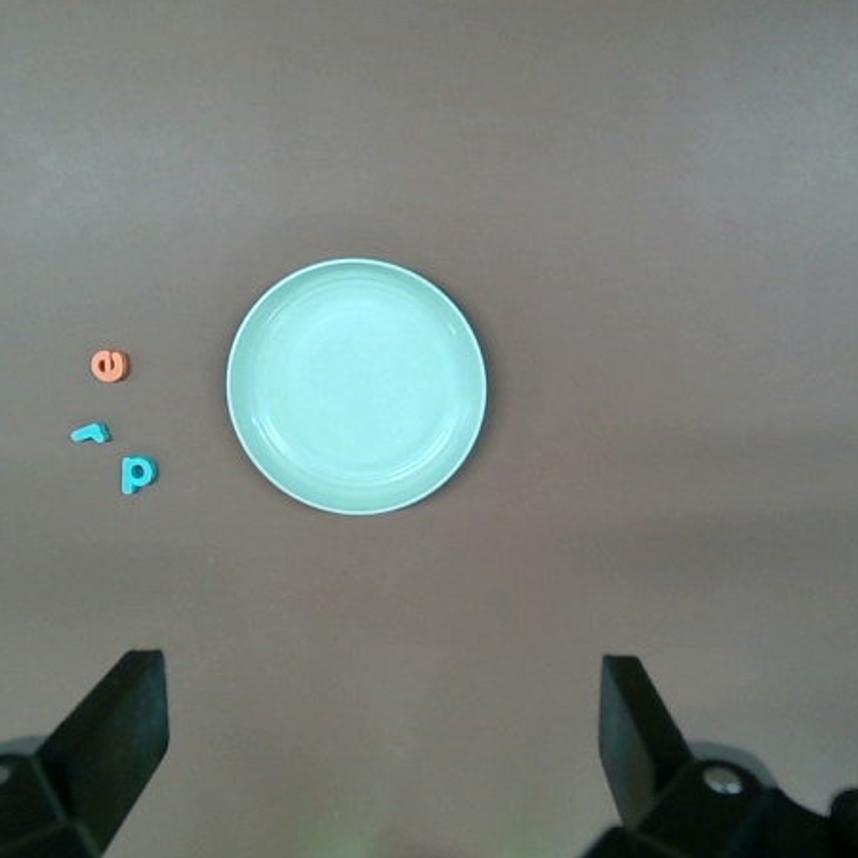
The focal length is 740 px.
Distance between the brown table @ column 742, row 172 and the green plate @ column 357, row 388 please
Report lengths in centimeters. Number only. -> 34.0
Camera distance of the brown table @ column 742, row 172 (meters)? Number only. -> 0.561
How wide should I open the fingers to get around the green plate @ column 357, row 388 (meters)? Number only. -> 0.200
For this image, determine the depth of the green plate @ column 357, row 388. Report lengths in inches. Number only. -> 23.1
